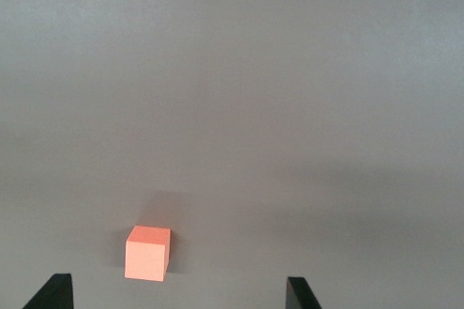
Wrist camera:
Based on the image, is the orange block at <146, 245> less than 3 cm across? (Y/N) Answer: N
Which way does the orange block at <146, 245> need to move, left or right, to be horizontally centred in the photo? Answer: Right
